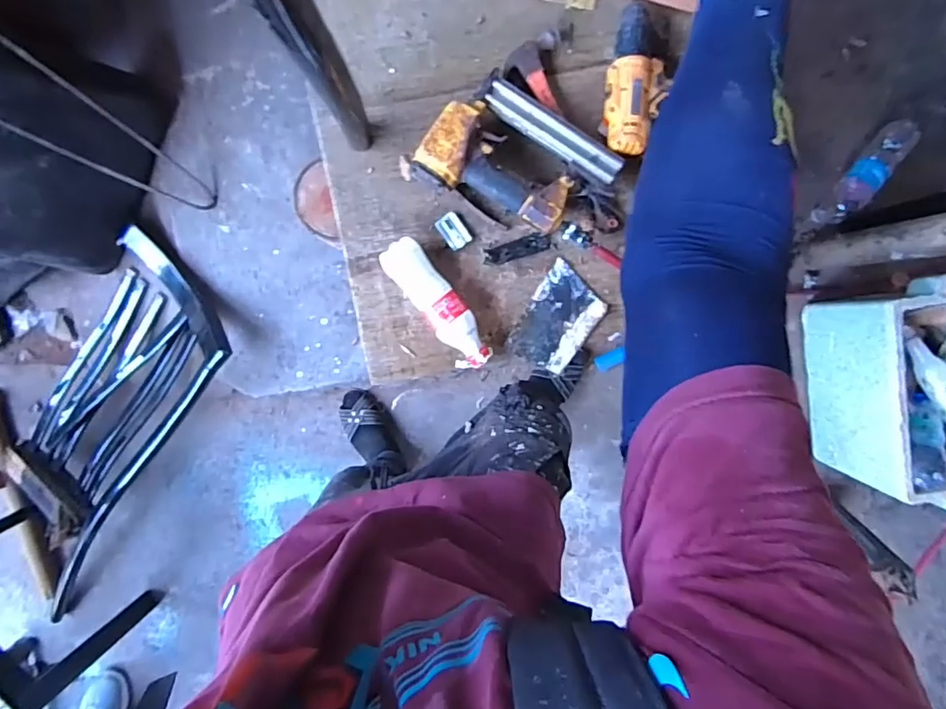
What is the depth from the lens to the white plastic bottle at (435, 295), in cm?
71.2
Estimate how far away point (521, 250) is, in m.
0.728
